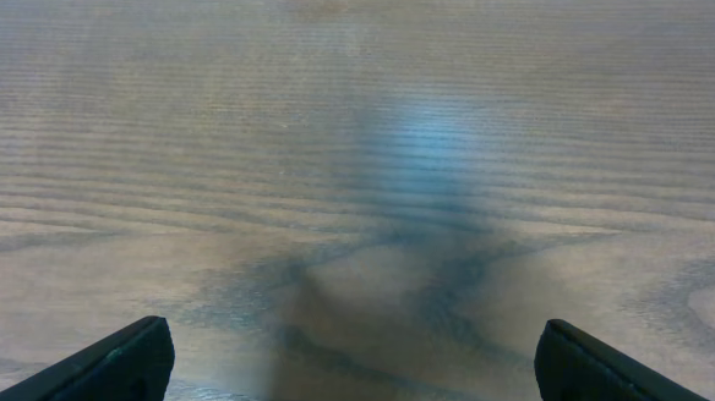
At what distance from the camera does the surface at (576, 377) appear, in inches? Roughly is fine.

3 inches, roughly.

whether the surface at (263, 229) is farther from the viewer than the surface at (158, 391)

yes

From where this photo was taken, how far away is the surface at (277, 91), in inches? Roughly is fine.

About 9 inches.

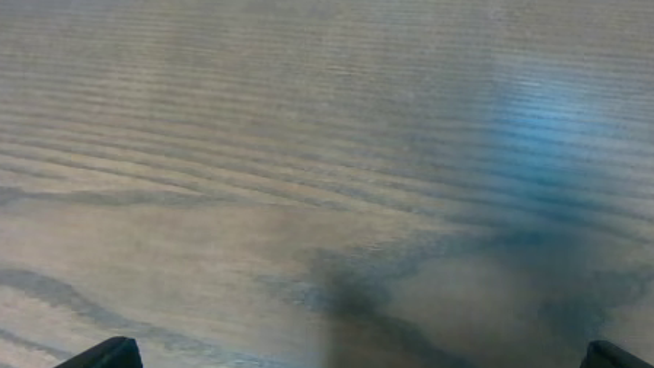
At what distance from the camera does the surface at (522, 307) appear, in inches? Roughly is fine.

7 inches, roughly.

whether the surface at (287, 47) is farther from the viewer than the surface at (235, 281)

yes

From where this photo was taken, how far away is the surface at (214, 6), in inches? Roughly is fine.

About 11 inches.

